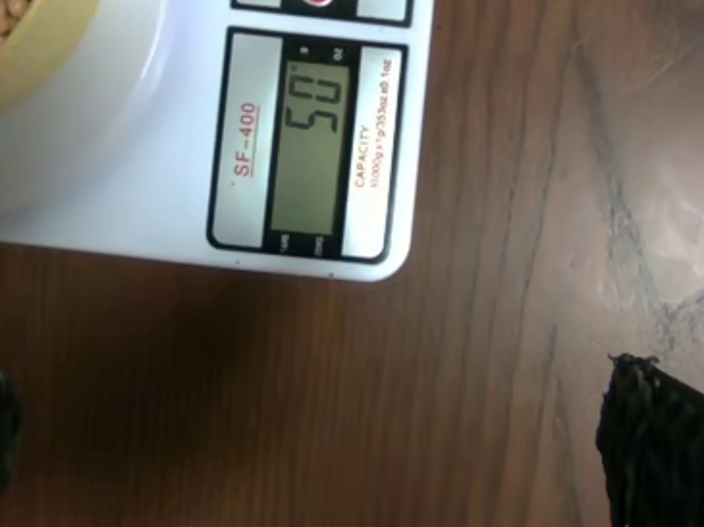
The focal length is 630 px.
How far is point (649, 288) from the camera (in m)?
0.20
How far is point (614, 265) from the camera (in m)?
0.20
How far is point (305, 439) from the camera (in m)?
0.20
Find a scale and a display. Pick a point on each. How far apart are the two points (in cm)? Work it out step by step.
Scale: at (209, 149), depth ≈ 19.4 cm
Display: at (317, 82), depth ≈ 19.6 cm
Offset in the image plane ≈ 4.0 cm
Depth offset = 19.6 − 19.4 = 0.2 cm
Straight-line distance = √(offset in the image plane² + depth offset²) = √(4.0² + 0.2²) = 4.0 cm
